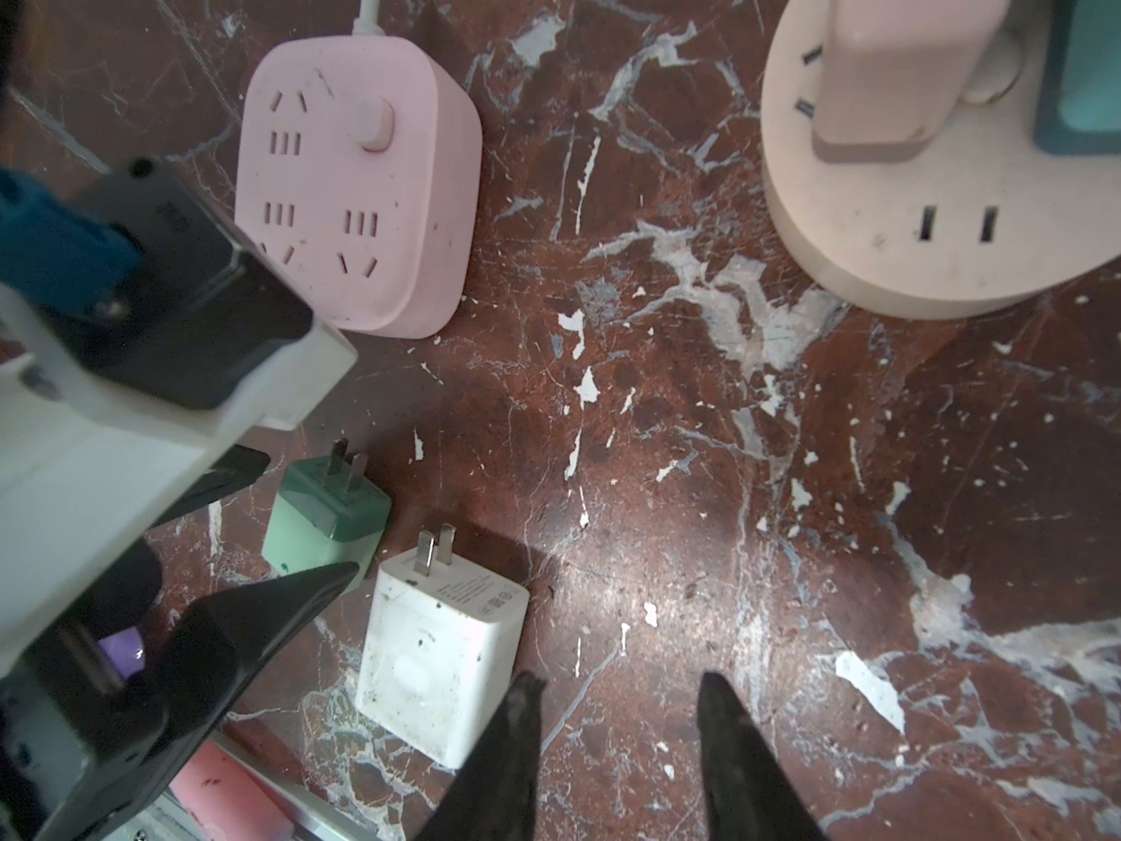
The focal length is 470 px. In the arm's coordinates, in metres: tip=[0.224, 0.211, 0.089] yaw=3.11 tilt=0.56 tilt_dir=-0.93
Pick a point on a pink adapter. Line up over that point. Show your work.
Pink adapter: pixel (361, 127)
Going straight down, the gripper lands at: (689, 564)
Offset right in the picture ≈ -0.109 m
Offset up in the picture ≈ 0.145 m
Picture right, in the arm's axes = (cos(yaw), sin(yaw)) = (cos(3.11), sin(3.11)) = (-1.000, 0.032)
Picture up, in the arm's axes = (-sin(yaw), cos(yaw)) = (-0.032, -1.000)
Move = offset right · picture right + offset up · picture up = -0.109 · (-1.000, 0.032) + 0.145 · (-0.032, -1.000) = (0.104, -0.148) m
Target = tip + move = (0.224, 0.211) + (0.104, -0.148) = (0.328, 0.063) m
Length of the move = √(0.104² + (-0.148)²) = 0.181 m
Lined up already (within 0.02 m)? 0.181 ≥ 0.02, so no
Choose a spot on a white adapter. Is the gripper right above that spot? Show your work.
White adapter: pixel (445, 614)
Going straight down, the gripper lands at: (689, 564)
Offset right in the picture ≈ -0.081 m
Offset up in the picture ≈ -0.017 m
Picture right, in the arm's axes = (cos(yaw), sin(yaw)) = (cos(3.11), sin(3.11)) = (-1.000, 0.032)
Picture up, in the arm's axes = (-sin(yaw), cos(yaw)) = (-0.032, -1.000)
Move = offset right · picture right + offset up · picture up = -0.081 · (-1.000, 0.032) + (-0.017) · (-0.032, -1.000) = (0.082, 0.014) m
Target = tip + move = (0.224, 0.211) + (0.082, 0.014) = (0.306, 0.225) m
Length of the move = √(0.082² + 0.014²) = 0.083 m
Lined up (within 0.02 m)? 0.083 ≥ 0.02, so no
